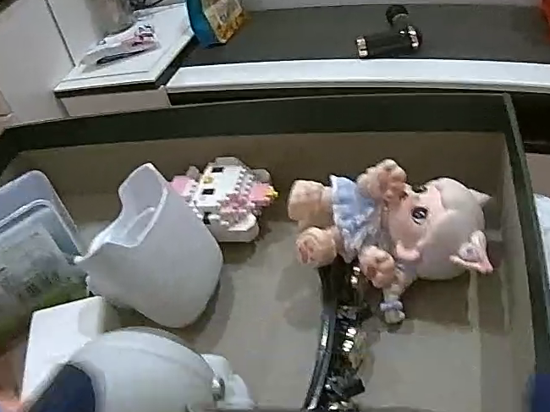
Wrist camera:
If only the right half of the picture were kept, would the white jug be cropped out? yes
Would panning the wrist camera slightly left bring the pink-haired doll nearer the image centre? no
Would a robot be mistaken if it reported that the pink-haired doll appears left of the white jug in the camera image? yes
